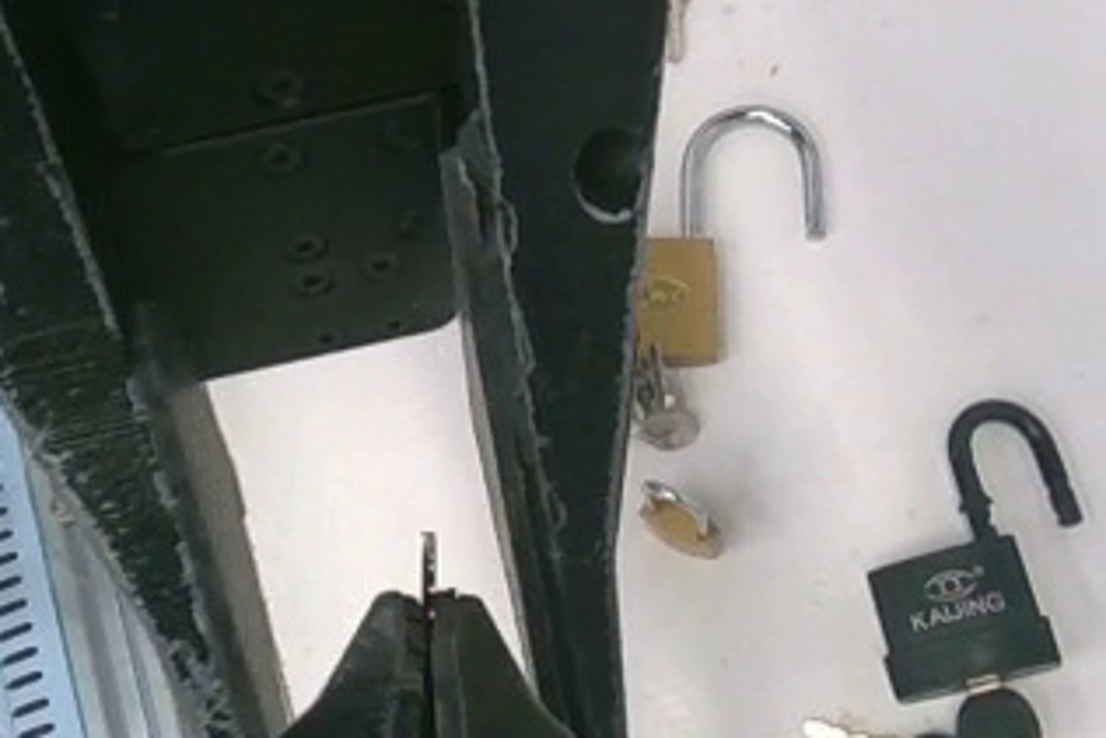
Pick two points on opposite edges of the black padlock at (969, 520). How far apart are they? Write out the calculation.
Actual size ≈ 9.4 cm
Endpoints: (952, 433), (1002, 680)
Size in pixels = √((1002 − 952)² + (680 − 433)²) = 252 px
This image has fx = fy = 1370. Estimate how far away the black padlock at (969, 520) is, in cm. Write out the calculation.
Depth = focal length × actual size / size in pixels = 1370 × 9.4 / 252 = 51.1 cm
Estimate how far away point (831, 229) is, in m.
0.544
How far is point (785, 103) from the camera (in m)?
0.562
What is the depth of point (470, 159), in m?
0.147
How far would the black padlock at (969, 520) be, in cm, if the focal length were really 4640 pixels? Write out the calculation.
Depth = focal length × actual size / size in pixels = 4640 × 9.4 / 252 = 173.1 cm
